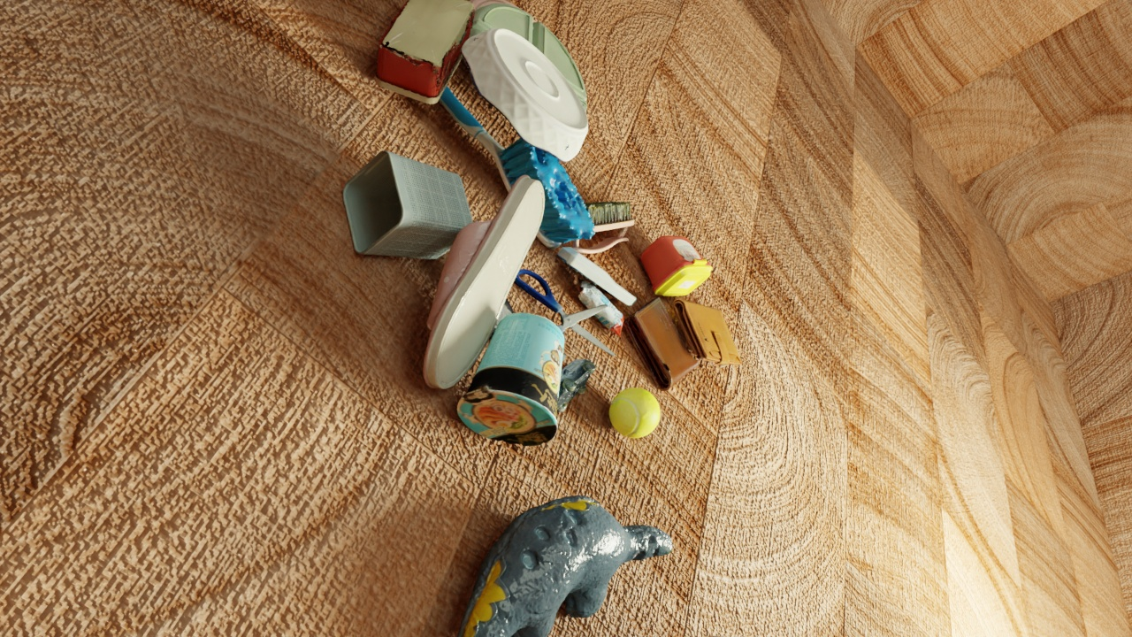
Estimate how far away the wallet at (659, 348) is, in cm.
119.1
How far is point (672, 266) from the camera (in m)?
1.221
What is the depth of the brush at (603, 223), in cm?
118.3
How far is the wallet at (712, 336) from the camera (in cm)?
127.0
